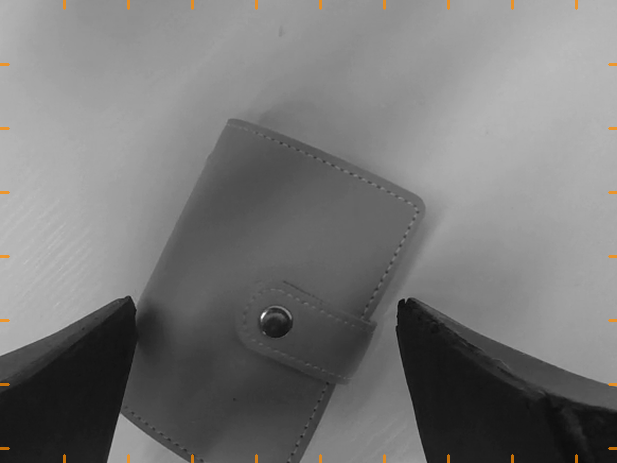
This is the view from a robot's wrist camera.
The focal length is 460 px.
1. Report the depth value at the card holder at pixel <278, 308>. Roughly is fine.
0.13 meters or so.
